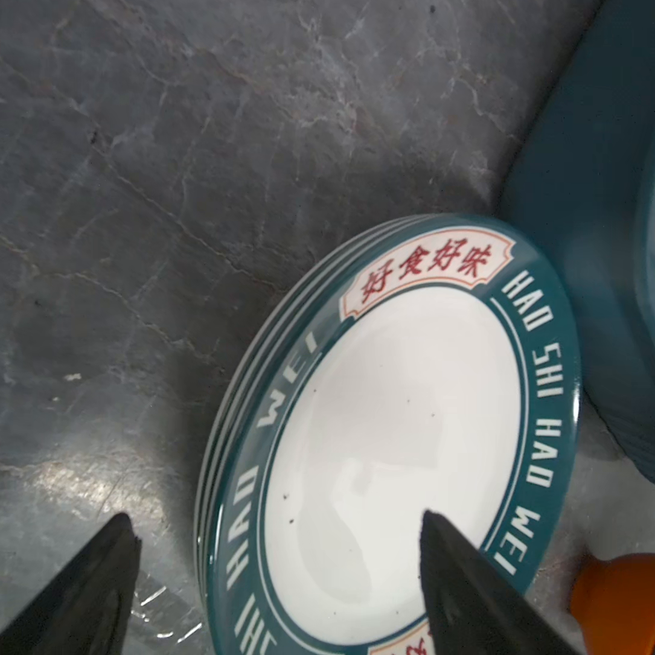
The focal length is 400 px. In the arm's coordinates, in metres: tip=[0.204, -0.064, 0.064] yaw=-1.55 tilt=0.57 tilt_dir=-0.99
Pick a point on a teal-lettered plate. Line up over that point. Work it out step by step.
Teal-lettered plate: at (410, 410)
Going straight down, the gripper lands at: (235, 476)
Offset right in the image ≈ 0.091 m
Offset up in the image ≈ -0.010 m (measured parallel to the ground, though from here the point appears above the landing spot)
Image right, in the arm's axes = (cos(yaw), sin(yaw)) = (cos(-1.55), sin(-1.55)) = (0.021, -1.000)
Image up, in the arm's axes = (-sin(yaw), cos(yaw)) = (1.000, 0.021)
Move = offset right · image right + offset up · image up = 0.091 · (0.021, -1.000) + (-0.010) · (1.000, 0.021) = (-0.008, -0.091) m
Goal = tip + move = (0.204, -0.064) + (-0.008, -0.091) = (0.196, -0.155) m
Distance to move = √((-0.008)² + (-0.091)²) = 0.091 m
Lined up already (within 0.02 m)? 0.091 ≥ 0.02, so no
